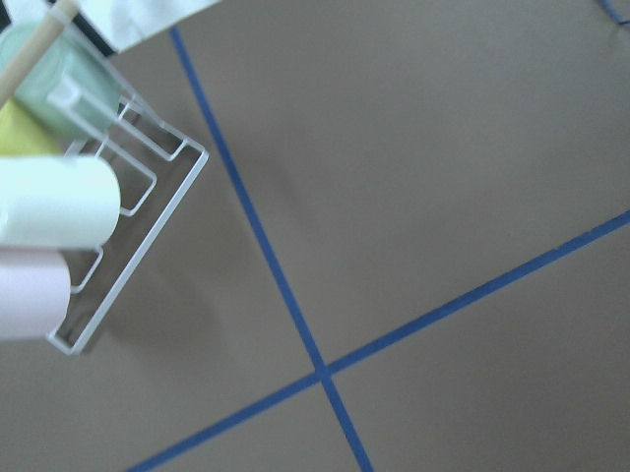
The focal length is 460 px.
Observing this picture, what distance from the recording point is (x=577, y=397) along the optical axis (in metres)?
0.370

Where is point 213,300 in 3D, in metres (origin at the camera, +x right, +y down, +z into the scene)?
(-0.094, 0.057, 0.423)

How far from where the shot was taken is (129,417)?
15.85 inches

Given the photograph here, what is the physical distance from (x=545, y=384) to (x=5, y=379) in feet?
1.569

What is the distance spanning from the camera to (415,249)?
416 millimetres

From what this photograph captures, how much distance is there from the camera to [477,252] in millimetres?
410

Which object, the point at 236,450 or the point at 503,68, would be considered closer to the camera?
the point at 236,450

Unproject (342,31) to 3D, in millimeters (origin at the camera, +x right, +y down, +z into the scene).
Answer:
(28, -219, 485)

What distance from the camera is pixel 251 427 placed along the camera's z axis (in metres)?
0.390

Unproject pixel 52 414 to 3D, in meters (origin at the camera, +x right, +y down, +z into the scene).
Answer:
(-0.236, 0.158, 0.410)

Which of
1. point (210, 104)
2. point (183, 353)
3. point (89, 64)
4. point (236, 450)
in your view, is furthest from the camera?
point (210, 104)

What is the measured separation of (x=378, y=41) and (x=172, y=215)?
277 mm

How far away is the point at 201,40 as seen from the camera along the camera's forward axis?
1.648 ft

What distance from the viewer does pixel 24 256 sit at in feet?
0.933

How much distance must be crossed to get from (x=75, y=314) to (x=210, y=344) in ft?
0.444

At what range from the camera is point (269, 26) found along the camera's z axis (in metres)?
0.497

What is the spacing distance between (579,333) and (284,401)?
254 mm

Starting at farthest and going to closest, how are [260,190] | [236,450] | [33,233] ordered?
[260,190]
[236,450]
[33,233]

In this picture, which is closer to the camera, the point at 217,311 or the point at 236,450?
the point at 236,450

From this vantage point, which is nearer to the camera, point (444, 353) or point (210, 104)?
point (444, 353)

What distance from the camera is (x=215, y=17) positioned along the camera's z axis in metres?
0.509

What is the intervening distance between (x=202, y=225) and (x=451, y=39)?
315 mm

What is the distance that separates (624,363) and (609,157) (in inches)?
7.28
